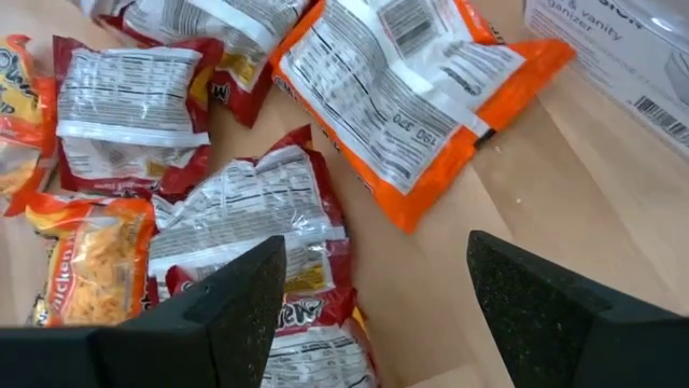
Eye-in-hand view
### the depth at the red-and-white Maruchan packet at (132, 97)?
22.4 cm.

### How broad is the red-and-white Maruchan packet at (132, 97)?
10.4 cm.

